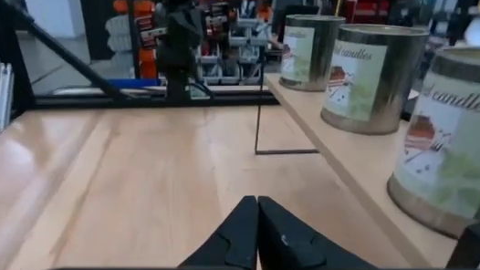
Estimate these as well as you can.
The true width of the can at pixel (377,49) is 7.0 centimetres.
